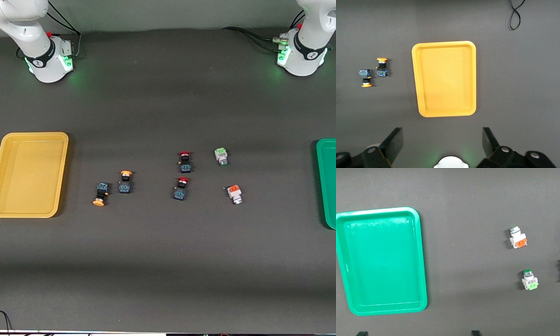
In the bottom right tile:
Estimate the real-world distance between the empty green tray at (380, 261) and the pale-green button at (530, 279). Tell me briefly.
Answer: It comes to 486 millimeters.
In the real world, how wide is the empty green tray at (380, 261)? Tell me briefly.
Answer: The empty green tray at (380, 261): about 267 millimeters.
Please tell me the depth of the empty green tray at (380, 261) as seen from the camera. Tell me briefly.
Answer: Approximately 572 millimeters.
